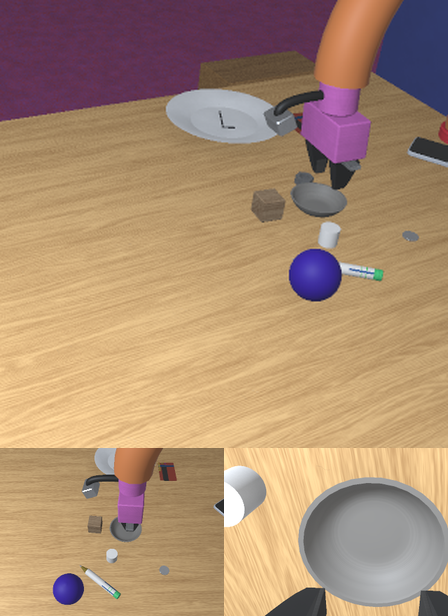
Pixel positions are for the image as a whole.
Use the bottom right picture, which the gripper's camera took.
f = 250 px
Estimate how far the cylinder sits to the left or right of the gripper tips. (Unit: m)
Left: 0.075m.
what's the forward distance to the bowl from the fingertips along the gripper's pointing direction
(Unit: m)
0.045m.
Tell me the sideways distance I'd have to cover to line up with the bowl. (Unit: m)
Right: 0.001m.
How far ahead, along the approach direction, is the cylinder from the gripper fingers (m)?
0.025m.
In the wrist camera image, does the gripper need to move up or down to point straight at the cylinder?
Up.
